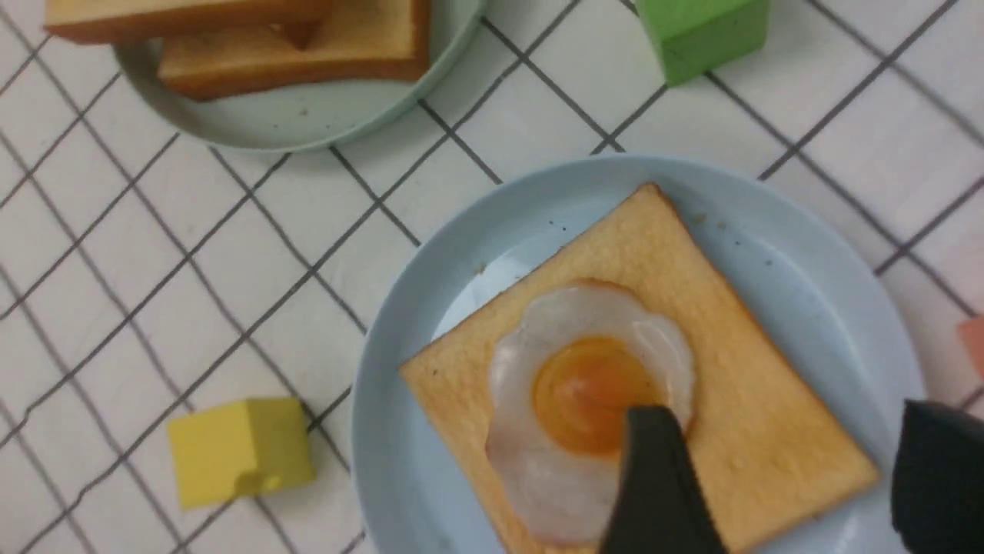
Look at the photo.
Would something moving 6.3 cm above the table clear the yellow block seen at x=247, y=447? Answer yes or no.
Yes.
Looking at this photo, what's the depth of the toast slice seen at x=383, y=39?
About 26.2 cm.
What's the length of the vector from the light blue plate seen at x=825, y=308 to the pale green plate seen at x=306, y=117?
About 21.2 cm.
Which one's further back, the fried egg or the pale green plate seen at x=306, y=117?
The pale green plate.
